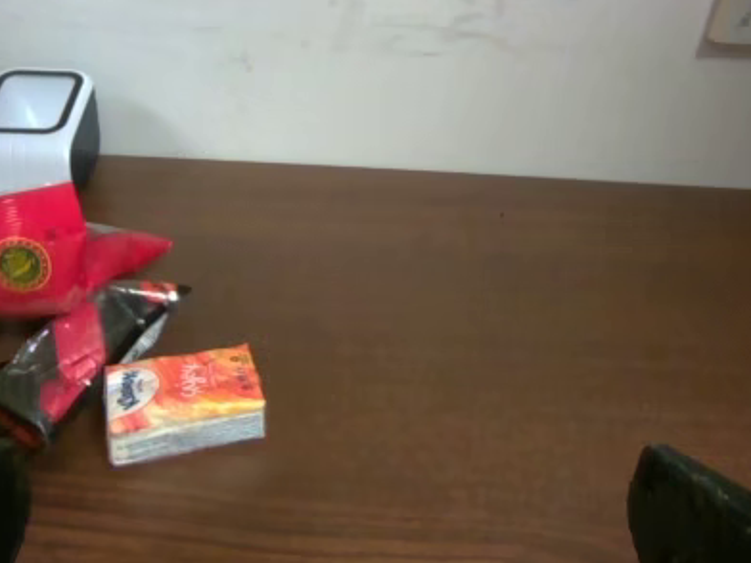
how far forward along the approach axis is the red snack packet at [10, 251] relative to the finger tips
(in cm) Round it. Roughly 21 cm
Relative to the gripper, how far over to the left or right is the red snack packet at [10, 251]? (in cm) Round it. Left 16 cm
